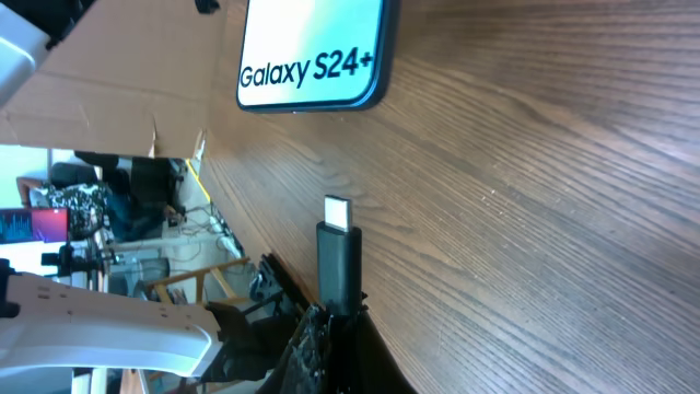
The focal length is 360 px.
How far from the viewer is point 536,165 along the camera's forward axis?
11.38 inches

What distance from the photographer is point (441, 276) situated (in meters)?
0.358

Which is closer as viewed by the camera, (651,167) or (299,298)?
(651,167)

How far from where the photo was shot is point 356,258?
0.085m

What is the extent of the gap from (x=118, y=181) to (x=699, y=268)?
3294 millimetres

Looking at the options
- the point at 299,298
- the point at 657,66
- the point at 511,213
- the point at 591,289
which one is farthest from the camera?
the point at 299,298

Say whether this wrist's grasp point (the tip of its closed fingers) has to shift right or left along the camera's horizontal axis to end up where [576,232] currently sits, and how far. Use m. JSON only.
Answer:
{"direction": "right", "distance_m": 0.175}

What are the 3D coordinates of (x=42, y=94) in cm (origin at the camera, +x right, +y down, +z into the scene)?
(-54.8, -18.1, 63.2)

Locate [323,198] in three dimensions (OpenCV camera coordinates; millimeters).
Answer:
(-33, 5, 503)

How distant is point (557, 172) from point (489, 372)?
187mm

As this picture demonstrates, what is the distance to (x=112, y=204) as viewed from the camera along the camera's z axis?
9.192 ft

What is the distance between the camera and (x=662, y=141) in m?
0.231

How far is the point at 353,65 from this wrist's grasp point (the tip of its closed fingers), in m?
0.077

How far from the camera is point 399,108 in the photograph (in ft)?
1.304

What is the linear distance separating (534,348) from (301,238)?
13.52 inches

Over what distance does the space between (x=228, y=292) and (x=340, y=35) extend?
218.1cm

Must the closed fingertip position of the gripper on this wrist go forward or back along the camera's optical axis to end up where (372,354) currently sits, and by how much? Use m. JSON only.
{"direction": "back", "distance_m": 0.029}

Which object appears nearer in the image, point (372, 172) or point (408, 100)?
point (408, 100)

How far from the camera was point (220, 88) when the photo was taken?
77.8cm

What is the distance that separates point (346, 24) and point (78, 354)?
34.4 cm

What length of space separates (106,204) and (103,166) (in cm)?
30.3

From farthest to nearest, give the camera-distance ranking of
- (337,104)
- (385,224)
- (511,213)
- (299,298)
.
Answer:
1. (299,298)
2. (385,224)
3. (511,213)
4. (337,104)

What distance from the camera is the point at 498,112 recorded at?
0.313 meters

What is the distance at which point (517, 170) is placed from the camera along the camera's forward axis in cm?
30.0

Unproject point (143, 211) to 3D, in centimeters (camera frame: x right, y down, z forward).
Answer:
(-171.4, 13.8, 298.0)

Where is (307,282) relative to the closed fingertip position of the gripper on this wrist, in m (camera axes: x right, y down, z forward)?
(-0.058, 0.096, 0.437)

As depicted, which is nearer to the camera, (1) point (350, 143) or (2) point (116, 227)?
(1) point (350, 143)
